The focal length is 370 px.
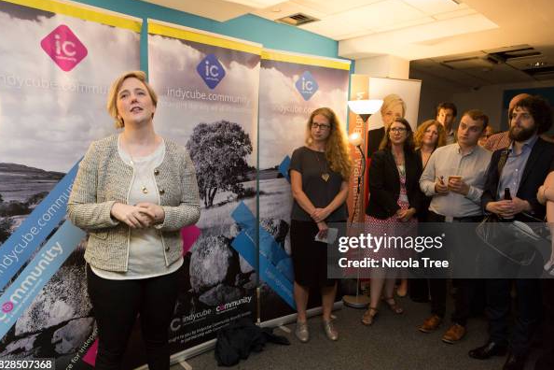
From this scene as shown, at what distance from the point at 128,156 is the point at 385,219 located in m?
2.14

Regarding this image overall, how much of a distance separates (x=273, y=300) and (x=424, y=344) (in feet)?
3.92

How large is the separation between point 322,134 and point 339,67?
0.81m

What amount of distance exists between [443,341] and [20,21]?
3.32 m

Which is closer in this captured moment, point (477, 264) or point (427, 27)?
point (477, 264)

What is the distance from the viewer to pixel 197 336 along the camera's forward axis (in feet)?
8.36

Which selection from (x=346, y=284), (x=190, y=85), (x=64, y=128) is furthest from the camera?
(x=346, y=284)

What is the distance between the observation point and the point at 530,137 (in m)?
2.27

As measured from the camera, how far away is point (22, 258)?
1.79 metres

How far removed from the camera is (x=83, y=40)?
6.11 ft

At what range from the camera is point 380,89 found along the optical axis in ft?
13.3

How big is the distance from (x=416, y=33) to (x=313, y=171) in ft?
7.54

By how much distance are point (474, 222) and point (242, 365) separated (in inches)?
75.8

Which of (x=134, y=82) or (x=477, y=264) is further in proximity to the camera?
(x=477, y=264)

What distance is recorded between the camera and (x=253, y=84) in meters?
2.68

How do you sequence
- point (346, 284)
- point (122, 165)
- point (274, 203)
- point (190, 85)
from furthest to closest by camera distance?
point (346, 284) → point (274, 203) → point (190, 85) → point (122, 165)

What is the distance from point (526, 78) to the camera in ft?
25.0

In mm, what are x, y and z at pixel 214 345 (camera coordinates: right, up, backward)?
(-455, -1156, -2663)

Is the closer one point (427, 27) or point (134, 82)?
point (134, 82)

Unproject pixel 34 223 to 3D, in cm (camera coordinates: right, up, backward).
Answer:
(-120, -19, -182)

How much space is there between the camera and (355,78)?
13.1 ft

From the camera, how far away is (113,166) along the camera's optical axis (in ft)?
5.17

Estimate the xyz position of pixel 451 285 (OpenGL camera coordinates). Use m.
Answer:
(1.92, -1.10, -4.06)
